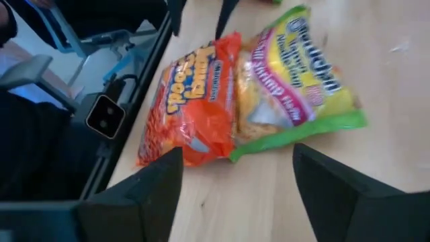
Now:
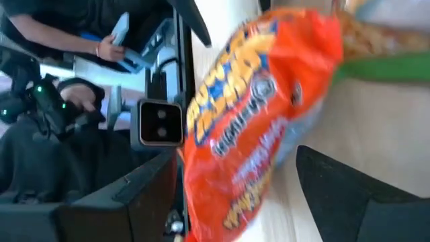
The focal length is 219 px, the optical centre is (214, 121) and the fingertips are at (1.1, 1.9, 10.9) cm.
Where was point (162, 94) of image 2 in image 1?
[115, 97]
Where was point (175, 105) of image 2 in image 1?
[121, 109]
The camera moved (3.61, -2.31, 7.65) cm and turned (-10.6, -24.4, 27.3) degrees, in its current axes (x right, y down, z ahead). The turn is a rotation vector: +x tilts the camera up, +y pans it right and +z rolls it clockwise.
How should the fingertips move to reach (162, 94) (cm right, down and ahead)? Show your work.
Match in image 1: (115, 97)
Lens distortion: small
Corrected for the turn = (115, 97) rotated by (10.6, 24.4, -27.3) degrees = (201, 84)
Parallax in x = 201 − 162 = 39 px
Pixels from centre = 201 − 214 = -13 px
Depth = (focal length × move right − pixels from centre × move ahead) ÷ parallax = (219 × 3.61 − (-13) × 7.65) ÷ 39 = (790.59 − (-99.45)) ÷ 39 = 890.04 ÷ 39 = 22.8 cm
Right of the camera = (x − centre x) × depth ÷ focal length = (162 − 214) × 22.8 ÷ 219 = -5.4 cm
Down from the camera = (y − centre y) × depth ÷ focal length = (94 − 121) × 22.8 ÷ 219 = -2.8 cm
Offset = (right, down, depth) − fingertips = (-5.4, -2.8, 22.8) − (1.1, 1.9, 10.9) = (-6.5, -4.7, 11.9) cm
Between the fingers? no
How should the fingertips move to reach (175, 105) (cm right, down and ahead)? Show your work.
Match in image 1: (121, 109)
Lens distortion: small
Corrected for the turn = (121, 109) rotated by (10.6, 24.4, -27.3) degrees = (211, 91)
Parallax in x = 211 − 175 = 36 px
Pixels from centre = 211 − 214 = -3 px
Depth = (focal length × move right − pixels from centre × move ahead) ÷ parallax = (219 × 3.61 − (-3) × 7.65) ÷ 36 = (790.59 − (-22.95)) ÷ 36 = 813.54 ÷ 36 = 22.6 cm
Right of the camera = (x − centre x) × depth ÷ focal length = (175 − 214) × 22.6 ÷ 219 = -4.0 cm
Down from the camera = (y − centre y) × depth ÷ focal length = (105 − 121) × 22.6 ÷ 219 = -1.7 cm
Offset = (right, down, depth) − fingertips = (-4.0, -1.7, 22.6) − (1.1, 1.9, 10.9) = (-5.1, -3.6, 11.7) cm
Between the fingers? no
